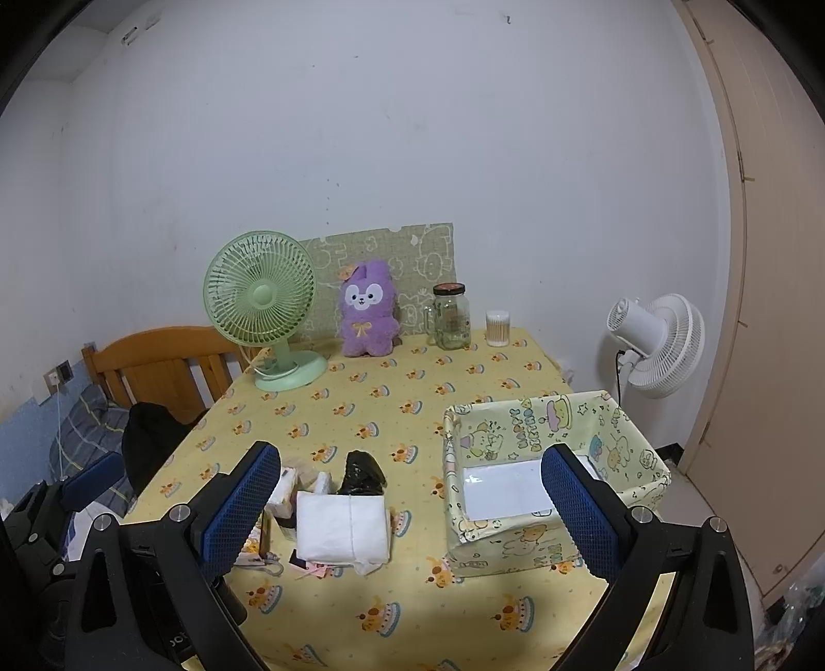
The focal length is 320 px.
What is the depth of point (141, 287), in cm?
74.0
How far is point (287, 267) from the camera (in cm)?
51.7
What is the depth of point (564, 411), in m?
0.321
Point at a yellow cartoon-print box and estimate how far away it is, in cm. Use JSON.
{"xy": [505, 432], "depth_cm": 33.1}
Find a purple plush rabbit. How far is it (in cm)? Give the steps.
Pixel: (367, 294)
Endpoints: (367, 261), (371, 355)
Size in pixels = sqrt((371 - 367)**2 + (355 - 261)**2) = 94 px
True size ~ 22.3 cm
Depth = focal length * true size / size in pixels = 320 * 22.3 / 94 = 75.9 cm
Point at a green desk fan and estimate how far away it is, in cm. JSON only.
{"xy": [259, 285], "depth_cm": 48.8}
